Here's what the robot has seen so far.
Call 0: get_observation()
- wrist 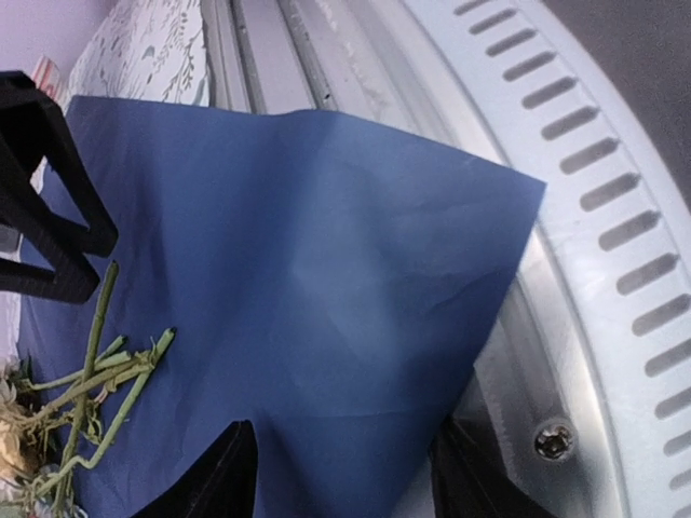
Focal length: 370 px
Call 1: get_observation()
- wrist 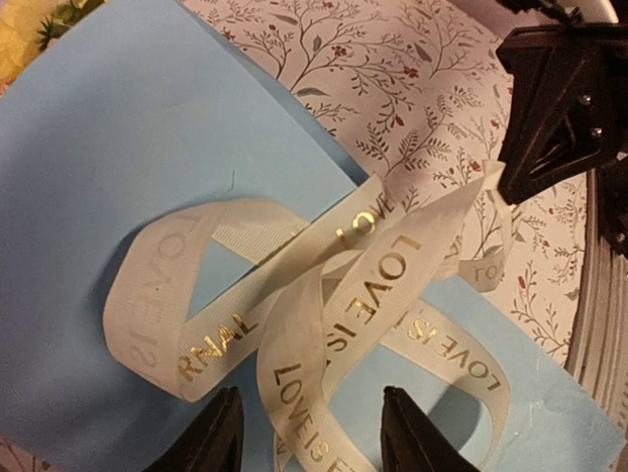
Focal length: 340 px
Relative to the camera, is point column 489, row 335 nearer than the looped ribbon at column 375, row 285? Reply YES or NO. NO
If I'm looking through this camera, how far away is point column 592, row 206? ~319 millimeters
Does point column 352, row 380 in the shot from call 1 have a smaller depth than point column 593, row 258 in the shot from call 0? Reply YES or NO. NO
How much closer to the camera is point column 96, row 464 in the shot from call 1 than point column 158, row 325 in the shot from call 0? 66 millimeters
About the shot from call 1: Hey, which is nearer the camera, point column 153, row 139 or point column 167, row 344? Point column 167, row 344
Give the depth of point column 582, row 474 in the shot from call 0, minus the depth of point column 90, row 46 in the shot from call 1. -26 millimeters
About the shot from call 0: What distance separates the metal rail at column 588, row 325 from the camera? ~74 millimeters
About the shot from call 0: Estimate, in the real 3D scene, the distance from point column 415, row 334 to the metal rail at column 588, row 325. ~46 millimeters
